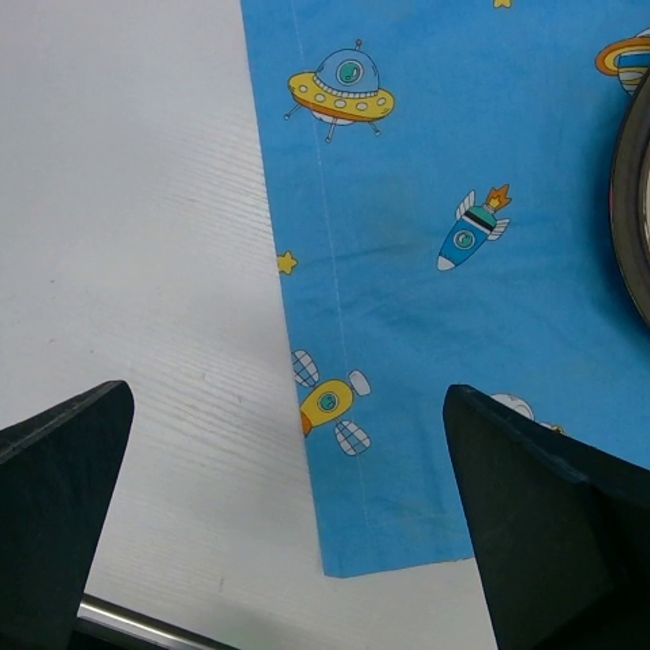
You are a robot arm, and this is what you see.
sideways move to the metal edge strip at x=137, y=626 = Left: 95 mm.
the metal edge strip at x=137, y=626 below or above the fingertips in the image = Below.
